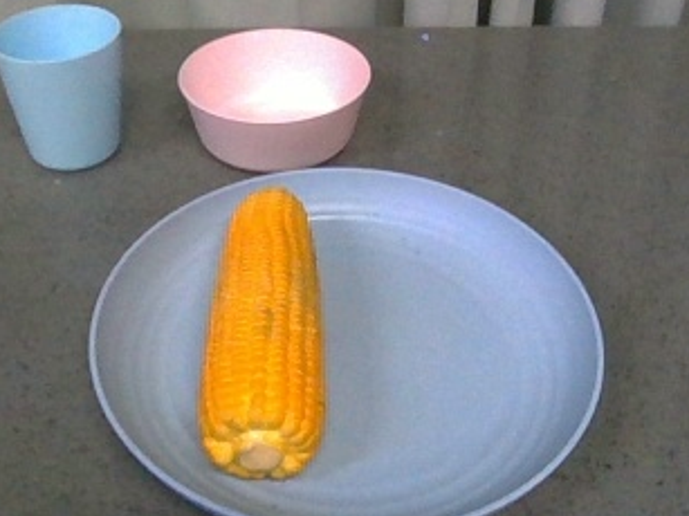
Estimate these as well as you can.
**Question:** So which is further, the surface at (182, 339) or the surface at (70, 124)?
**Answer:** surface at (70, 124)

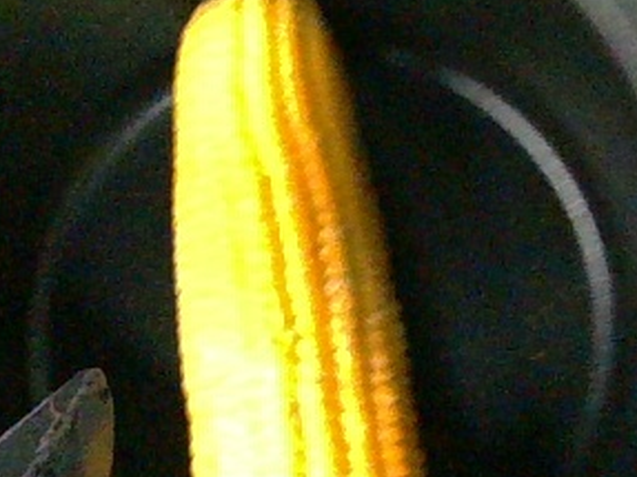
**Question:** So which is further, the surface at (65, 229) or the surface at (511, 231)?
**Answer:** surface at (65, 229)

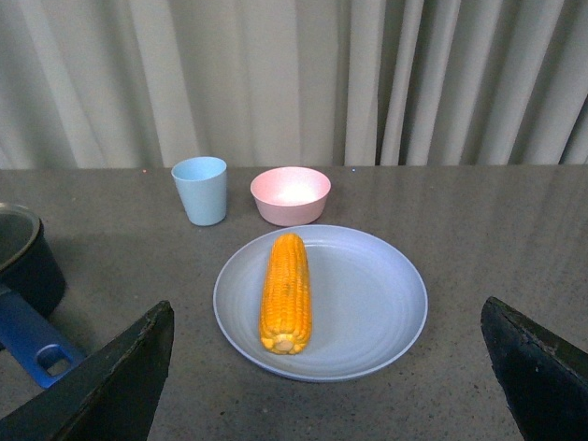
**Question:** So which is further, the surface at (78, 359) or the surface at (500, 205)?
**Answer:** surface at (500, 205)

